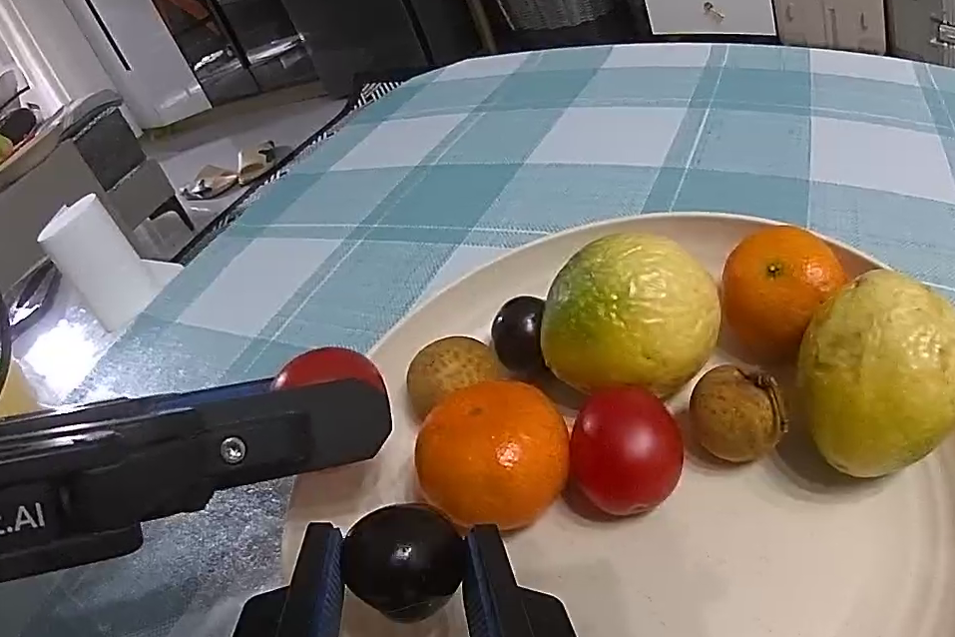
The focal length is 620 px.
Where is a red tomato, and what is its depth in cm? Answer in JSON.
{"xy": [624, 437], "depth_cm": 13.8}
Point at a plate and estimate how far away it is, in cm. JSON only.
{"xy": [879, 600], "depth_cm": 10.5}
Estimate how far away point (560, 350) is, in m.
0.159
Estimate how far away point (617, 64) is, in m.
0.361
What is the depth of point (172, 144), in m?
2.675
